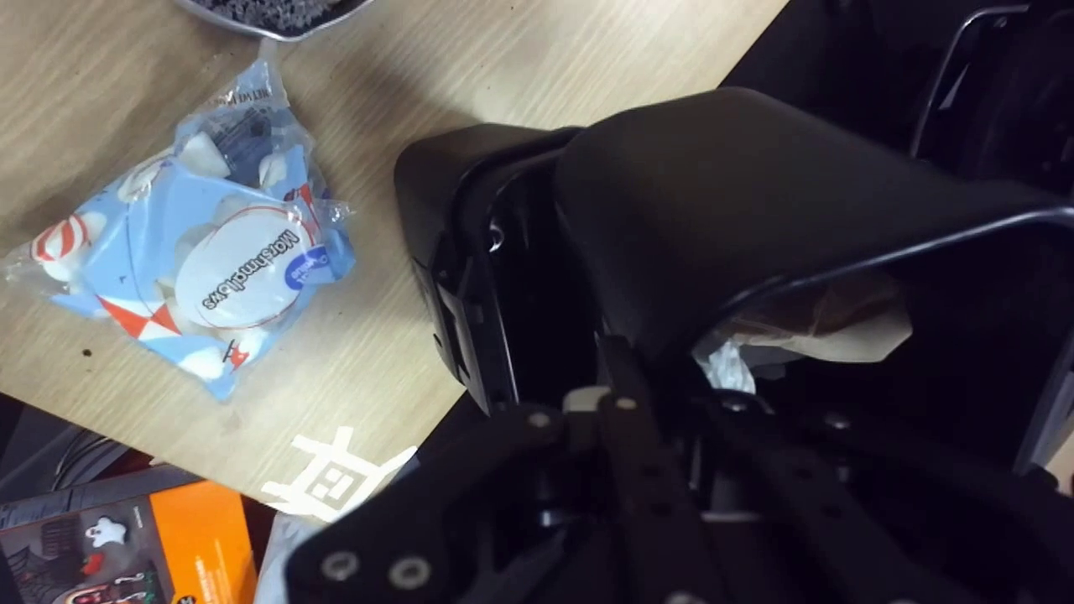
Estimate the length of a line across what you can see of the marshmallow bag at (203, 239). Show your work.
Physical size: about 13.5 cm
Edge pixels: (140, 163), (280, 333)
Apparent size = sqrt((280 - 140)^2 + (333 - 163)^2) = 220 px
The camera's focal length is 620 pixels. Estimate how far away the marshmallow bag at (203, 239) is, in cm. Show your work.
Distance = focal length * physical size / apparent size = 620 * 13.5 / 220 = 38.0 cm
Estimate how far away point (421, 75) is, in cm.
46.8
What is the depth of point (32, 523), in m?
0.58
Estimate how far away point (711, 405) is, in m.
0.13
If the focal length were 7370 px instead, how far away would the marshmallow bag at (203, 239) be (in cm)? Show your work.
Distance = focal length * physical size / apparent size = 7370 * 13.5 / 220 = 452.2 cm
